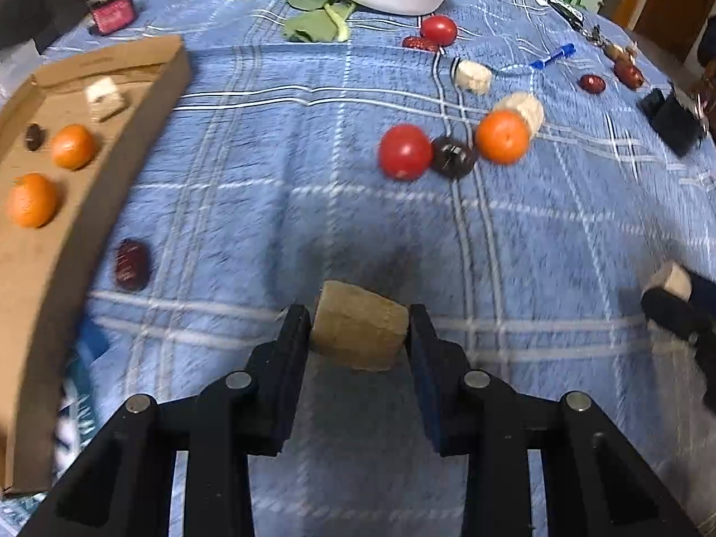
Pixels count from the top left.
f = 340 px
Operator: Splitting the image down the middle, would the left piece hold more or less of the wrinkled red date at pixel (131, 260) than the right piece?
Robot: more
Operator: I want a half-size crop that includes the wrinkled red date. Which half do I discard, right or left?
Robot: right
